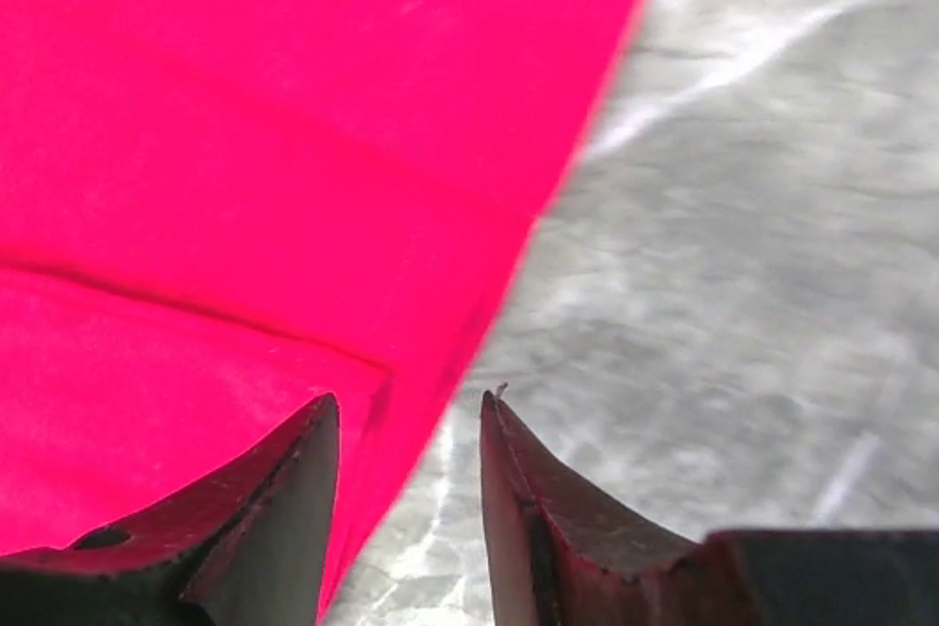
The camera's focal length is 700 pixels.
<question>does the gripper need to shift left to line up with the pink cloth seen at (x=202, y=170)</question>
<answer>yes</answer>
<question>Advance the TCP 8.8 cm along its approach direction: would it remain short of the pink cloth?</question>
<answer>no</answer>
